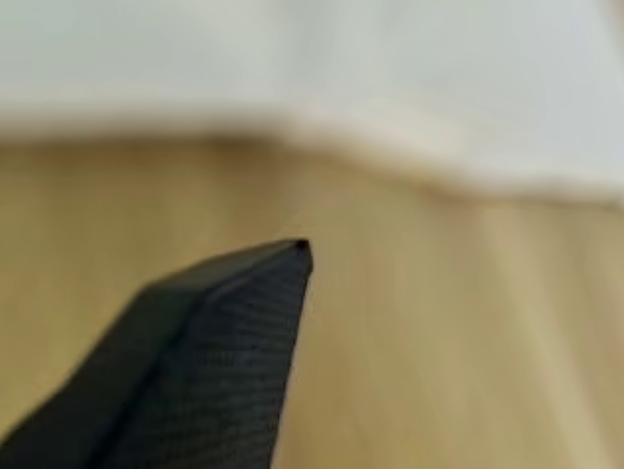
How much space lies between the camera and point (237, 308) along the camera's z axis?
0.250ft

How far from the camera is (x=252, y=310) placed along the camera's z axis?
0.08 m

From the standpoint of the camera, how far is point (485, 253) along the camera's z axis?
0.698ft

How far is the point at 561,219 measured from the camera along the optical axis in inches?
9.41
